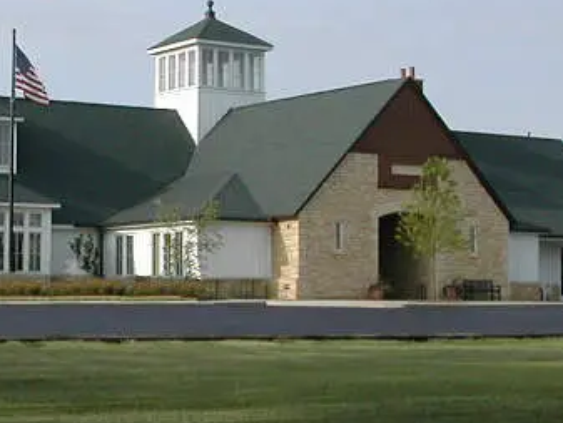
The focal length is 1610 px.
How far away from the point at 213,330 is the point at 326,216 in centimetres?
2230

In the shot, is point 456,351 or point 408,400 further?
point 456,351

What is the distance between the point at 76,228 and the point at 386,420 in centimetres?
3975

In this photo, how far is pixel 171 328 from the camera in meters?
28.4

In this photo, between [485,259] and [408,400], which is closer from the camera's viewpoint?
[408,400]

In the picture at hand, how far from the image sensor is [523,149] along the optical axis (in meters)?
63.6

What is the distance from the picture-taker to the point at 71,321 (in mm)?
27612

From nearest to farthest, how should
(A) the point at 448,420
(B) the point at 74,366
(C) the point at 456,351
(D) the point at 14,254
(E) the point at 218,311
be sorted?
(A) the point at 448,420, (B) the point at 74,366, (C) the point at 456,351, (E) the point at 218,311, (D) the point at 14,254

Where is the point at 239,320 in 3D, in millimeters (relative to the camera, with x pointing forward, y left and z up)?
(29561, 766, -1990)

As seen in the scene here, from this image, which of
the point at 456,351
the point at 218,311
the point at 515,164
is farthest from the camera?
the point at 515,164

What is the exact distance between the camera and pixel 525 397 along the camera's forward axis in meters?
15.3

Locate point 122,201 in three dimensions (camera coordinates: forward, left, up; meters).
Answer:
(53.71, 5.31, 0.33)

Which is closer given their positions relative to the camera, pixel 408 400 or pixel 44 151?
pixel 408 400

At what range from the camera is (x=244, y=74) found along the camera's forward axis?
197 feet

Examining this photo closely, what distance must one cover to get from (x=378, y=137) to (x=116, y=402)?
38.4 metres

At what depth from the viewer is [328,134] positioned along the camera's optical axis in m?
52.6

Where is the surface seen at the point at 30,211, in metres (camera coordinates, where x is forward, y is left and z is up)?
(49.53, 7.76, 0.00)

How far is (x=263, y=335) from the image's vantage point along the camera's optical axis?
2814 centimetres

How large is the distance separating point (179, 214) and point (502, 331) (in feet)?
65.1

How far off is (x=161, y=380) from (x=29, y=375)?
4.81ft

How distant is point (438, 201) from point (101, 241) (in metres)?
11.1

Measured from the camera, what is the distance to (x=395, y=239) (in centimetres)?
5411

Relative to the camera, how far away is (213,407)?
1385 cm
